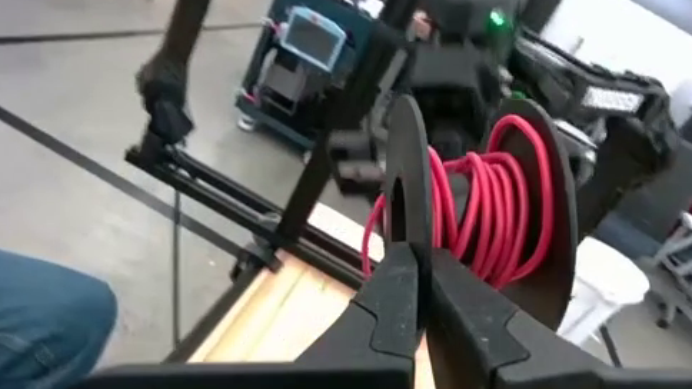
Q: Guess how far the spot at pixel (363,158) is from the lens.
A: 36.1 centimetres
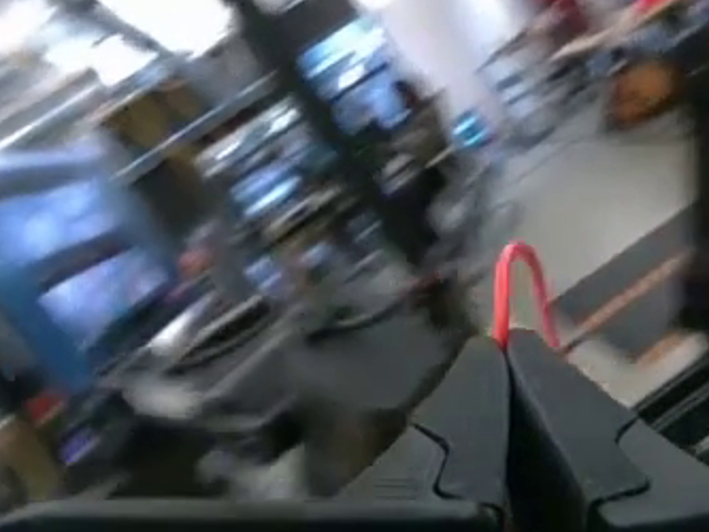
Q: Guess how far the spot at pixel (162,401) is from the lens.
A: 47.4 centimetres
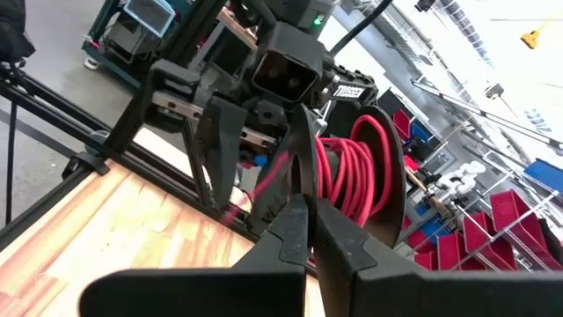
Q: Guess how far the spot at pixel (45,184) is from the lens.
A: 128.0 centimetres
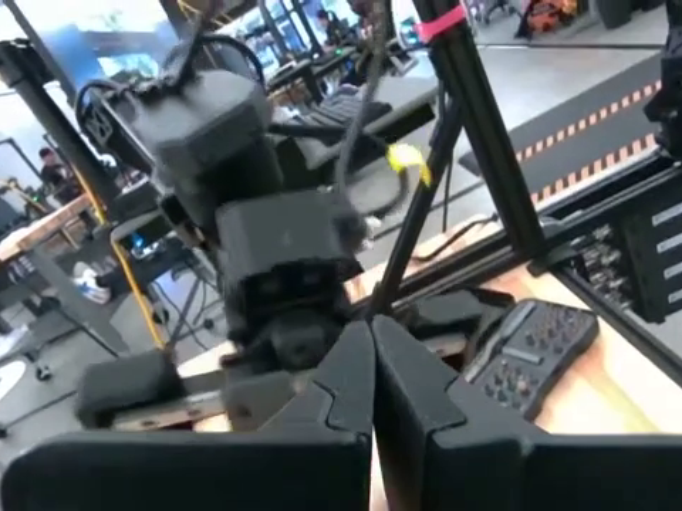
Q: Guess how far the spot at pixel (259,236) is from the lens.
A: 19.9 centimetres
